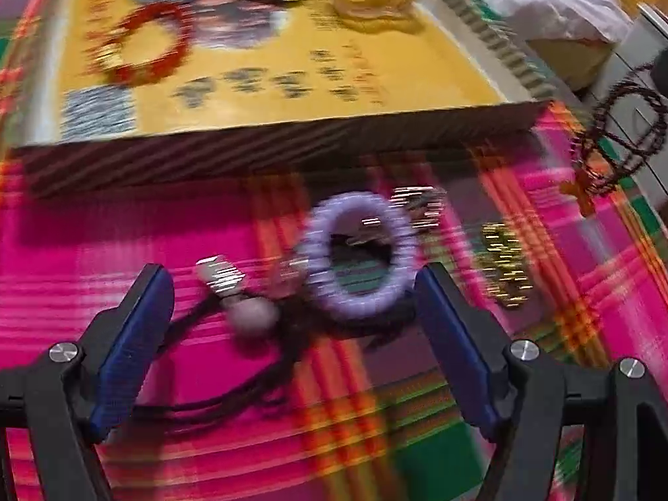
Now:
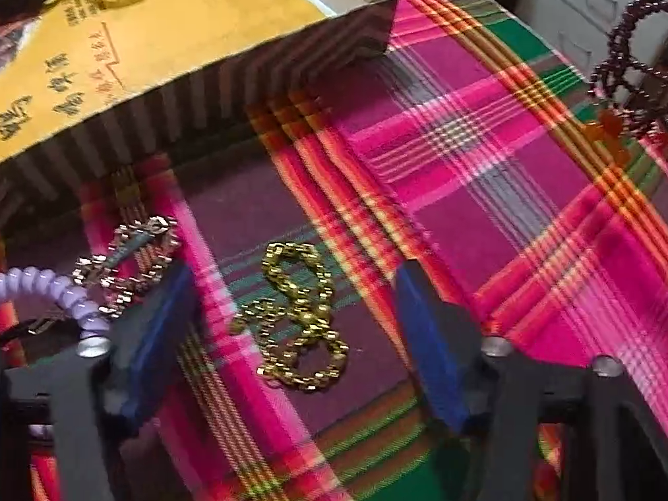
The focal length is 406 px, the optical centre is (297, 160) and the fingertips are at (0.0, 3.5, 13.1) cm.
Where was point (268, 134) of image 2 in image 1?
[475, 159]
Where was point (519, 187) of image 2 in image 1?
[601, 232]
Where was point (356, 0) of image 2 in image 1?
[524, 91]
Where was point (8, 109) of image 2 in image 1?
[285, 75]
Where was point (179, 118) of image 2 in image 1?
[428, 133]
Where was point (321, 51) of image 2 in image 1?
[512, 119]
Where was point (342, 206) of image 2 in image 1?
[518, 212]
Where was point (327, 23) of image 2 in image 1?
[514, 104]
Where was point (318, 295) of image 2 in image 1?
[513, 256]
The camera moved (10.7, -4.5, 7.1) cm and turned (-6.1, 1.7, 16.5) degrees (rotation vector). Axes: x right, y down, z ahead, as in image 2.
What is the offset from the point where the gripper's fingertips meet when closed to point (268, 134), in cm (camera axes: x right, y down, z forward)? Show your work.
Match in image 1: (475, 159)
Lens distortion: too large to triangulate
Estimated depth: about 16.0 cm
Right of the camera = (x - centre x) * depth / focal length = (268 - 297) * 16.0 / 406 = -1.1 cm
Down from the camera = (y - centre y) * depth / focal length = (134 - 160) * 16.0 / 406 = -1.0 cm
From the fingertips = (right, down, depth) - fingertips = (-1.1, -1.0, 16.0) - (0.0, 3.5, 13.1) = (-1.1, -4.5, 2.9) cm
Between the fingers? no
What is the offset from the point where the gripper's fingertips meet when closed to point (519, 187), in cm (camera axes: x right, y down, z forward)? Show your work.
Match in image 1: (601, 232)
Lens distortion: too large to triangulate
Estimated depth: about 15.1 cm
Right of the camera: about 9.3 cm
Down from the camera: about 1.1 cm
From the fingertips = (right, down, depth) - fingertips = (9.3, 1.1, 15.1) - (0.0, 3.5, 13.1) = (9.3, -2.4, 2.0) cm
Between the fingers? no
